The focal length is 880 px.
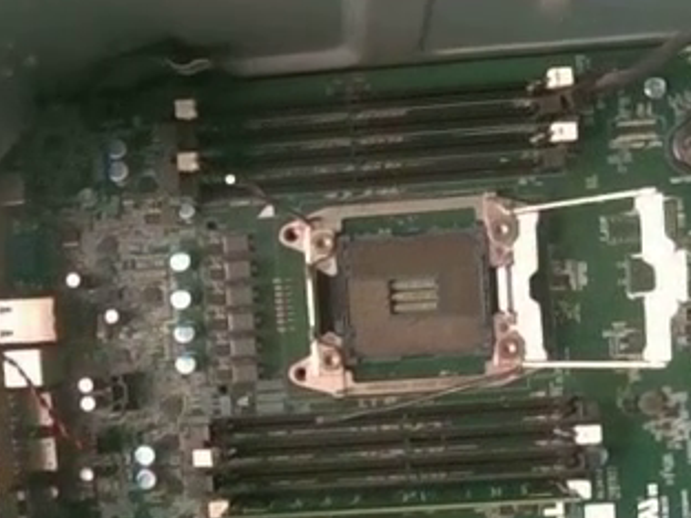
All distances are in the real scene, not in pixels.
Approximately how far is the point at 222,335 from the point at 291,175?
7.0 centimetres

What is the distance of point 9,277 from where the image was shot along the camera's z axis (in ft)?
1.126

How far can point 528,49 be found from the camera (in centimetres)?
34.8

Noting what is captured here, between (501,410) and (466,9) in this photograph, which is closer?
(466,9)

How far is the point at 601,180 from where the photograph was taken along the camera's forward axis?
1.154 ft

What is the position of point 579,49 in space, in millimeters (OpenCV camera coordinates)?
(89, -80, 347)

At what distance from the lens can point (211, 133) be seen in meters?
0.352

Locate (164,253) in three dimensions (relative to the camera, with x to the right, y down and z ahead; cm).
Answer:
(-7.4, -0.2, 35.4)

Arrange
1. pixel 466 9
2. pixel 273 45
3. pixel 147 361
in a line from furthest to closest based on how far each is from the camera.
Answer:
1. pixel 147 361
2. pixel 273 45
3. pixel 466 9

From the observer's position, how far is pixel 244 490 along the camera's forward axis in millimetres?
342

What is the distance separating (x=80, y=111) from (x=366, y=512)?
200 mm

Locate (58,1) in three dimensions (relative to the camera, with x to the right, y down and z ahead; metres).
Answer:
(-0.087, -0.078, 0.267)

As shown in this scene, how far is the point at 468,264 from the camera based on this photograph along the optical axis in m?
0.349

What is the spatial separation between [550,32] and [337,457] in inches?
7.13

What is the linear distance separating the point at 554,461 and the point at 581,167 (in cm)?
11.6

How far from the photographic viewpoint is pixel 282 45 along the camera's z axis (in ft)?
1.087

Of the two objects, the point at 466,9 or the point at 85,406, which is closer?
the point at 466,9

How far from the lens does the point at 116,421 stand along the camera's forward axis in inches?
13.79

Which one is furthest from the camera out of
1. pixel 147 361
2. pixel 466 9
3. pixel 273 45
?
pixel 147 361

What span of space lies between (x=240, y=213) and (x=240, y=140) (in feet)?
0.095

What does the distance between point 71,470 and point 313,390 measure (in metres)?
0.105

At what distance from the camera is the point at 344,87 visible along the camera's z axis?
0.356 metres

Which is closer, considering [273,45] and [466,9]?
[466,9]
